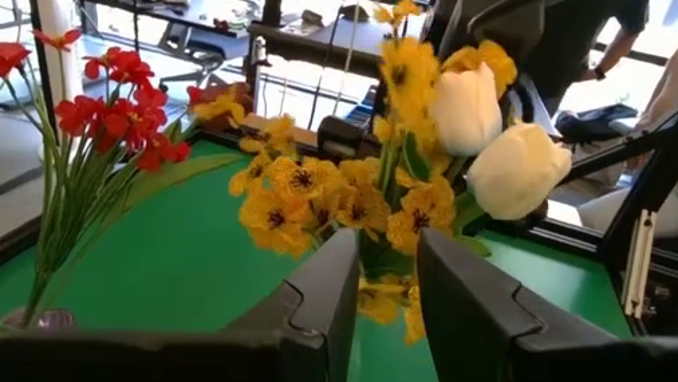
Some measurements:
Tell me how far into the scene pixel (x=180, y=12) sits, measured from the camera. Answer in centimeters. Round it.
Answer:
197 centimeters
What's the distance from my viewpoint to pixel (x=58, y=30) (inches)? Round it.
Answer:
73 inches
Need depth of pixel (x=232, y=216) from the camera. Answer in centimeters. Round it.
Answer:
62 centimeters
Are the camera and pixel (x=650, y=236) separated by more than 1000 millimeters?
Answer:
no
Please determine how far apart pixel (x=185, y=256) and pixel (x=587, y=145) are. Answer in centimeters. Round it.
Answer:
322 centimeters
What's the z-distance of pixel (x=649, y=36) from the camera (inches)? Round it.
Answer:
116 inches
